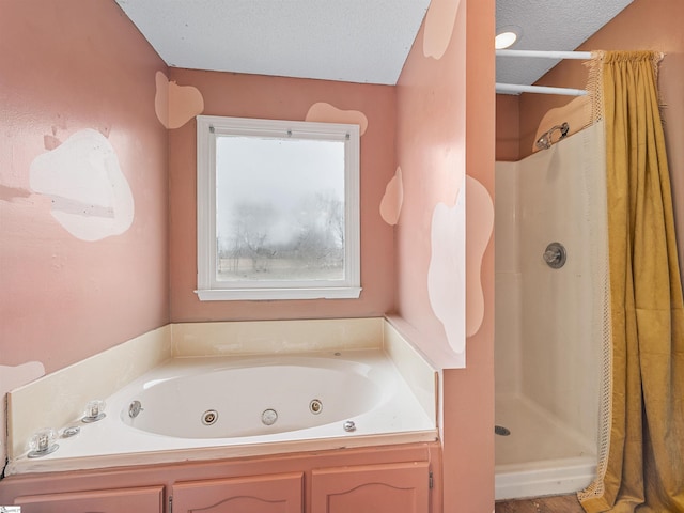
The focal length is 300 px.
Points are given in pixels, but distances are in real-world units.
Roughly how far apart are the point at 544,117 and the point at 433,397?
1.90 metres

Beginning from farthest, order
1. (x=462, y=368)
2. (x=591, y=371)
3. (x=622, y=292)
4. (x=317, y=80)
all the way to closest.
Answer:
(x=317, y=80) > (x=591, y=371) > (x=622, y=292) > (x=462, y=368)

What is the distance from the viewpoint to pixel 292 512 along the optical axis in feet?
3.11

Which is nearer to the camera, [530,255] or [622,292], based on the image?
[622,292]

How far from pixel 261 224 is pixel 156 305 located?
715 mm

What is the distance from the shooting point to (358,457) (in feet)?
3.23

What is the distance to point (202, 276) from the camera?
5.85 feet

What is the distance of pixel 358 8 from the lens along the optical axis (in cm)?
135

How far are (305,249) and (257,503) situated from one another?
1258 mm

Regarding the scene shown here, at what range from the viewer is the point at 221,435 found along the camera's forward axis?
1.56m

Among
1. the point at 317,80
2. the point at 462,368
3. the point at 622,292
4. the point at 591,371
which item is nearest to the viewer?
the point at 462,368

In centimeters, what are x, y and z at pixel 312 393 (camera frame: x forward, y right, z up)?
(165, -16, -74)

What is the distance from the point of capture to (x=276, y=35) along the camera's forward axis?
151cm

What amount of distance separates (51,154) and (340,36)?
1320mm

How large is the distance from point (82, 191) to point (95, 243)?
0.20m

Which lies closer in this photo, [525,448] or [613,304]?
[613,304]

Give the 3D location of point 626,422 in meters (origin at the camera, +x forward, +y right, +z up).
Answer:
(1.27, 1.19, -0.69)

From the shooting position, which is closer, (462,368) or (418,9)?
(462,368)

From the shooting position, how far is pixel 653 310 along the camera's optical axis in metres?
1.24

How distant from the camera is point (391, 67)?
176cm

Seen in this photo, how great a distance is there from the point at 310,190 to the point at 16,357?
1.45m

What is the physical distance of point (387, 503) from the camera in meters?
0.99

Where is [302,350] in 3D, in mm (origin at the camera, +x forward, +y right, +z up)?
(1838, -235, -564)
